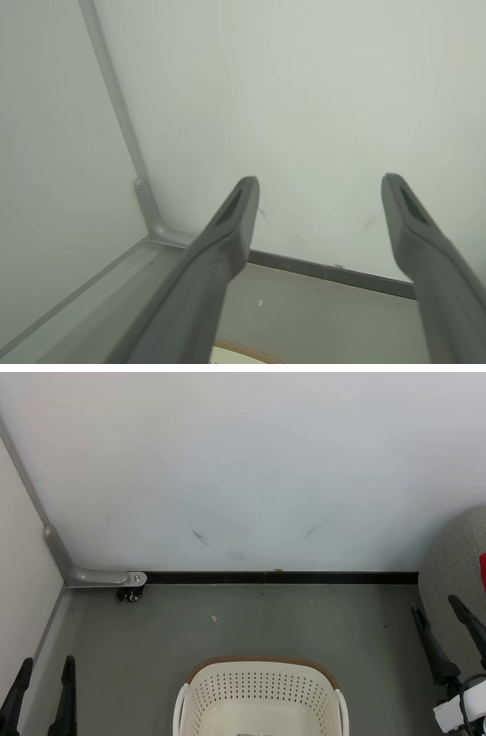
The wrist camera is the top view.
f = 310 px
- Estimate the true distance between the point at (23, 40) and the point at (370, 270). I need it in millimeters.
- 815mm
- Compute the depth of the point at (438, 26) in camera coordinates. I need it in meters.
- 0.39m
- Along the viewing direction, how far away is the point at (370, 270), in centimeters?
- 66cm
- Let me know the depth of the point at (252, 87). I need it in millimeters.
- 606mm
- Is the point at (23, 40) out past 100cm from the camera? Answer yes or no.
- No
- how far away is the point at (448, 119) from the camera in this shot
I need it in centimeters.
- 44cm
